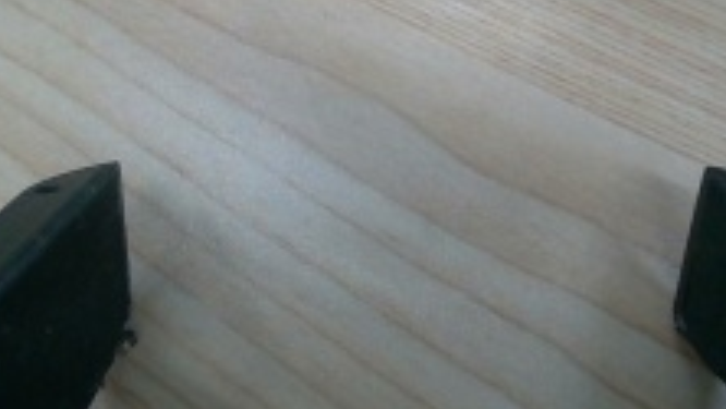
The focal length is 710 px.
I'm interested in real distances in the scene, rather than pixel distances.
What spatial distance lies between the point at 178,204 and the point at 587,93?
0.069 metres

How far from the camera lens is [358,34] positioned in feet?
0.404

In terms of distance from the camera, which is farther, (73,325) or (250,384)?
(250,384)

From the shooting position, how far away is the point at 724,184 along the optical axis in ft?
0.275

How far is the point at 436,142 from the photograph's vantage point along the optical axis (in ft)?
0.376

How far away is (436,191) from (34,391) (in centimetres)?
6.4

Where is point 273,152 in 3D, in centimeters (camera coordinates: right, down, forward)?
(-1.4, -0.8, 11.3)

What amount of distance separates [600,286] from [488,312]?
17mm

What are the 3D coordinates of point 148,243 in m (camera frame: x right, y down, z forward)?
(-0.032, 0.006, 0.105)

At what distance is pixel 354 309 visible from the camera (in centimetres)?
10.2

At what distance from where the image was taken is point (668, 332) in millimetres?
103

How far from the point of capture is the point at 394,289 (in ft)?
0.340

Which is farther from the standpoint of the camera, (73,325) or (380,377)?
(380,377)

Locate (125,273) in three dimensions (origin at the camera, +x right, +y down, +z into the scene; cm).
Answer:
(-3.3, 1.0, 9.9)

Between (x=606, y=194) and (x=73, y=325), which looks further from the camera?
(x=606, y=194)

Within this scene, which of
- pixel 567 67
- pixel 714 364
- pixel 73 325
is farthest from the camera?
pixel 567 67

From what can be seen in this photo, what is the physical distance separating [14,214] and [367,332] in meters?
0.049

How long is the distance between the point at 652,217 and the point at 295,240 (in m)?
0.054

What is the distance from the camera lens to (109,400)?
3.76 inches

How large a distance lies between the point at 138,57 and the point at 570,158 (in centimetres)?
7.4

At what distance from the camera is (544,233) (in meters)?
0.108

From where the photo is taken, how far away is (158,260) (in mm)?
104

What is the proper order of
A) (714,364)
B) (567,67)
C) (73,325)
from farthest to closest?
1. (567,67)
2. (714,364)
3. (73,325)
